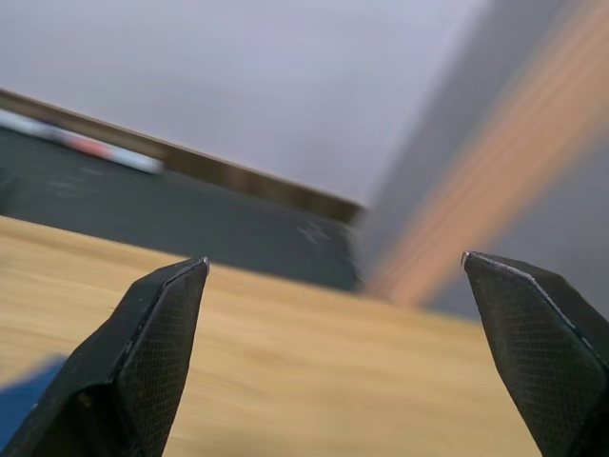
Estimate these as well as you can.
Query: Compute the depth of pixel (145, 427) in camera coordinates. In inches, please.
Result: 2.6
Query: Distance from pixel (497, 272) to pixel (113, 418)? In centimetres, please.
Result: 8.4
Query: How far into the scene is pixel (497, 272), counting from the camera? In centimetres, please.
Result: 8.9
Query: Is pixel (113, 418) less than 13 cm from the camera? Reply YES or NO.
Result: YES
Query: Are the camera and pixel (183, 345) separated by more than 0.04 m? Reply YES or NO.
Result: YES
